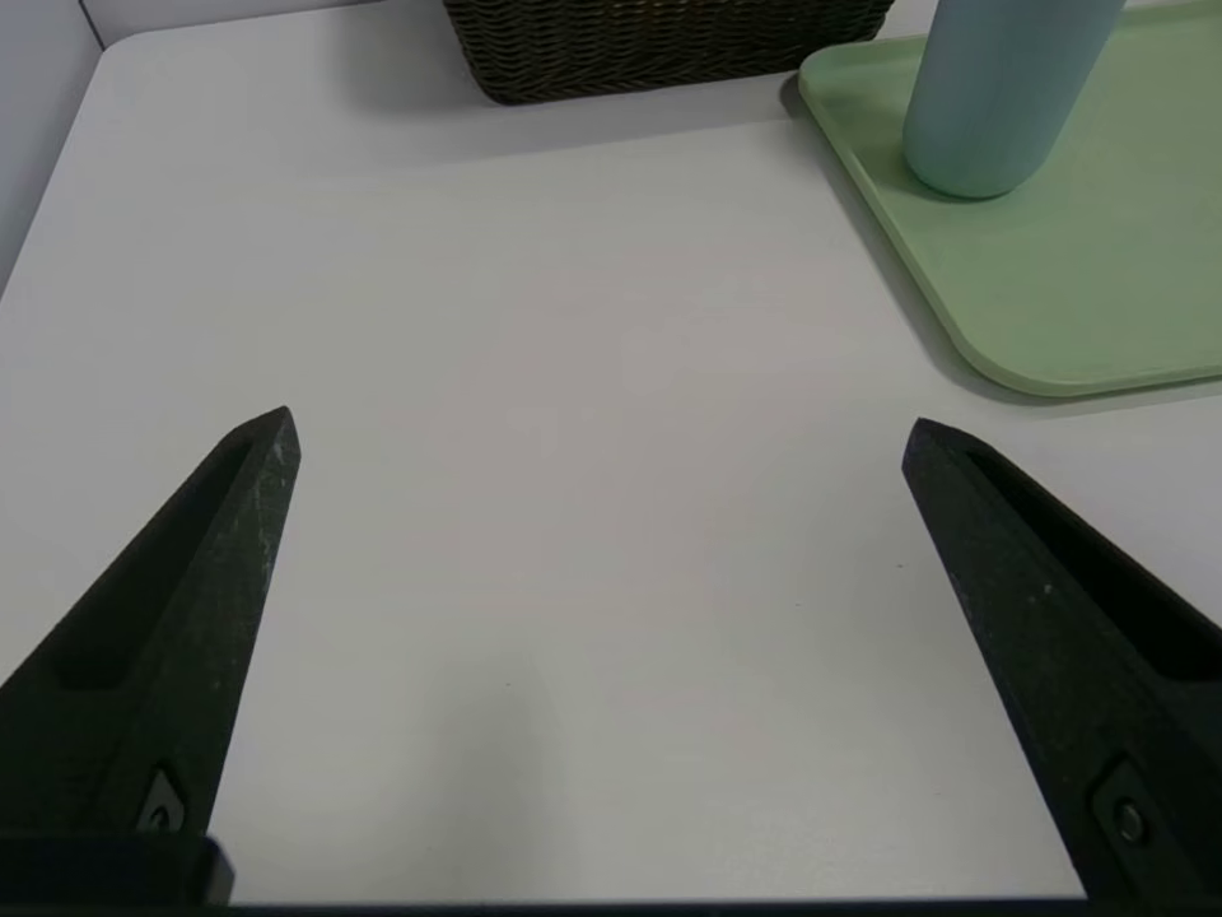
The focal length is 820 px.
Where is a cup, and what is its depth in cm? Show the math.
Position in the image: (1002, 89)
Edges: (920, 62), (1072, 109)
Apparent span = √((1072 − 920)² + (109 − 62)²) = 159 px
Real span ≈ 6.7 cm
Depth = focal length × real span / apparent span = 820 × 6.7 / 159 = 34.6 cm
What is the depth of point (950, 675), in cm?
25.7
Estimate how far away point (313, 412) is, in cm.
34.6
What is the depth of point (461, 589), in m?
0.29
